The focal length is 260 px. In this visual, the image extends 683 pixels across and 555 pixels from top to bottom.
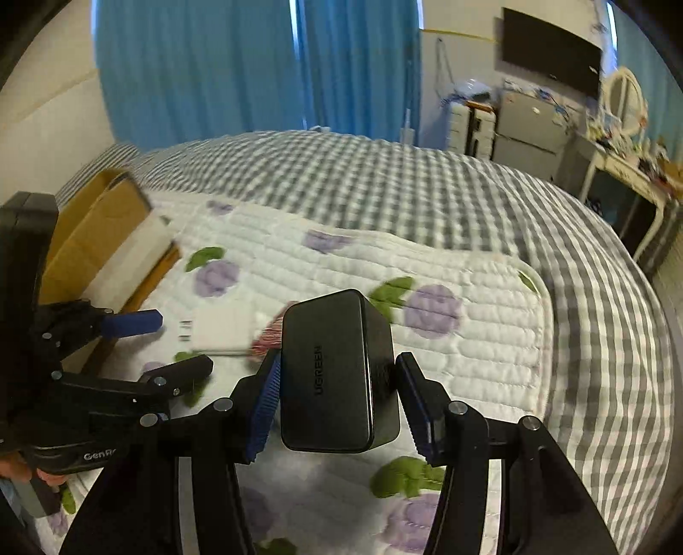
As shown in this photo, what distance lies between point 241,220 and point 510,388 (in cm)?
28.6

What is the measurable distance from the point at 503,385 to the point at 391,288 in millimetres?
113

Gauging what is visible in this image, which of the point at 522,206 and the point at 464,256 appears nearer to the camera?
the point at 464,256

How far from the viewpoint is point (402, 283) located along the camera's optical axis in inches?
8.09

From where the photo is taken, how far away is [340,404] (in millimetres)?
88

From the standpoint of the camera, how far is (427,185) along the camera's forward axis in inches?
11.31

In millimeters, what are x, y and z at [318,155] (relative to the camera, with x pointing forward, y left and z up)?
(336, 31, 183)

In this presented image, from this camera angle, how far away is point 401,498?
112 mm

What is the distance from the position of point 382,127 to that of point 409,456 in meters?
2.17

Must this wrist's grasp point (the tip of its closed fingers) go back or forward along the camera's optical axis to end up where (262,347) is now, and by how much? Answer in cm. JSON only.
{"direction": "forward", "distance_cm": 4.2}

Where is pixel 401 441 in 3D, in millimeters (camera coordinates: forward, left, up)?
(140, -38, -96)

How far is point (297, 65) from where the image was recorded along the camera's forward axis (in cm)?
146.5

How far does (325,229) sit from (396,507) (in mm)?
235

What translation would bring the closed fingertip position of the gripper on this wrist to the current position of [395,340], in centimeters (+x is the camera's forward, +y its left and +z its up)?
(5.8, -3.9, -0.2)

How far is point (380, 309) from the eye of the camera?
7.87 inches

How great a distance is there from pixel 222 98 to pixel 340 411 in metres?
1.64

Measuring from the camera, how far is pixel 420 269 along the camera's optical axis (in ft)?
0.69

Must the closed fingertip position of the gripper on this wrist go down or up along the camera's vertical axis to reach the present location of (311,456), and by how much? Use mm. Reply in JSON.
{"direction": "down", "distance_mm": 70}

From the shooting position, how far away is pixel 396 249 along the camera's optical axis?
22.0 cm

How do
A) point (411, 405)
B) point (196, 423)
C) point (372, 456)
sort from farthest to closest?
point (372, 456) > point (411, 405) > point (196, 423)

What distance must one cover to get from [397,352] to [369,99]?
2.10 m

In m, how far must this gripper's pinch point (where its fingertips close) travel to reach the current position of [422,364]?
0.07

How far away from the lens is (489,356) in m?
0.16

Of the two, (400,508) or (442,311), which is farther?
(442,311)

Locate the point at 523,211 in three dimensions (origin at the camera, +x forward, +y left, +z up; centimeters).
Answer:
(22.4, -19.5, 8.0)

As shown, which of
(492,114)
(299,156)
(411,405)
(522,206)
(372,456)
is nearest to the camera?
(411,405)

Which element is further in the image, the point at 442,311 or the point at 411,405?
the point at 442,311
